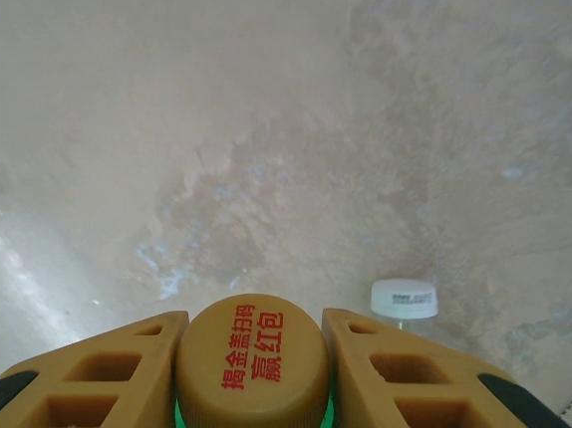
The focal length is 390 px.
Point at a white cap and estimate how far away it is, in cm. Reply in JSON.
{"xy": [408, 299], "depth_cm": 23.6}
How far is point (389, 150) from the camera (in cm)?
28.2
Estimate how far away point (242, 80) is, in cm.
28.3
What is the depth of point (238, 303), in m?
0.084
